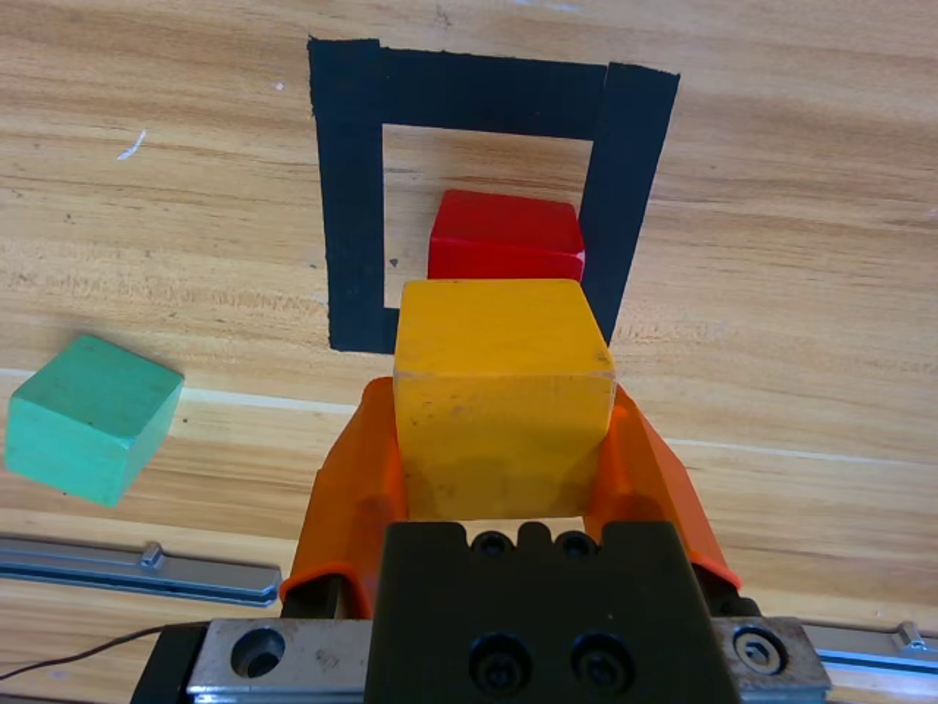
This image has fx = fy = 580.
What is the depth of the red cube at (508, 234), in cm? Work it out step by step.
True span ≈ 4.1 cm
Endpoints: (432, 233), (581, 236)
Span in the image = sqrt((581 - 432)^2 + (236 - 233)^2) = 149 px
Depth = focal length * true span / span in the image = 580 * 4.1 / 149 = 16.0 cm
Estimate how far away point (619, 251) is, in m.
0.19
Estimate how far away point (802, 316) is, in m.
0.20
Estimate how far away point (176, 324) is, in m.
0.21
